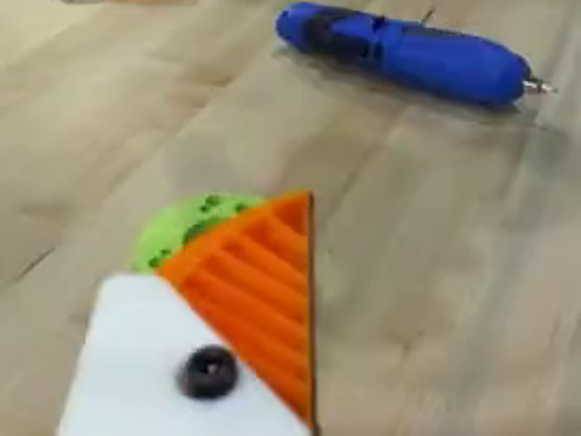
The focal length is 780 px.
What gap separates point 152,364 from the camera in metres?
0.14

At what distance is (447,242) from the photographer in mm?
439

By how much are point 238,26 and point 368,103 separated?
0.580ft

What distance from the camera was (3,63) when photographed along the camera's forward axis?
63.9 cm

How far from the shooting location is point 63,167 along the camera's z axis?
20.19 inches

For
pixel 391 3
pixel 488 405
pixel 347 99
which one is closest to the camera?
pixel 488 405

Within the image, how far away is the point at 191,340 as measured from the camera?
0.463ft

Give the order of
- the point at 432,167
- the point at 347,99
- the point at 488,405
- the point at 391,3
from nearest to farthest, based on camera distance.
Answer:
1. the point at 488,405
2. the point at 432,167
3. the point at 347,99
4. the point at 391,3

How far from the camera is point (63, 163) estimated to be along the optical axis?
0.52 m

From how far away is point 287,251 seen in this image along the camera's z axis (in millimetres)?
169

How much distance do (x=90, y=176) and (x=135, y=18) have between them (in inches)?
9.79

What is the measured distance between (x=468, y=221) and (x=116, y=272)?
0.20 m

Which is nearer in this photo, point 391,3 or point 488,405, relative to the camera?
point 488,405

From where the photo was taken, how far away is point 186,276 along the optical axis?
16.1cm

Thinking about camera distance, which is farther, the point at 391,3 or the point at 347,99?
the point at 391,3

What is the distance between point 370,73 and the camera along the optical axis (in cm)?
59.7

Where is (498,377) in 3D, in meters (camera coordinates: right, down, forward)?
(0.097, 0.074, 0.363)

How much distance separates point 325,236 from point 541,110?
0.21 meters

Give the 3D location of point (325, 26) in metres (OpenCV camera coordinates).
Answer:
(0.027, -0.148, 0.596)

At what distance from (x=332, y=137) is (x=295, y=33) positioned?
0.422 feet

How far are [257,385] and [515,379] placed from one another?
0.26 m

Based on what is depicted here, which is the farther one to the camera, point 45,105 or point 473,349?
point 45,105

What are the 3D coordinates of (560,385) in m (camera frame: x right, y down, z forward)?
(0.124, 0.077, 0.359)
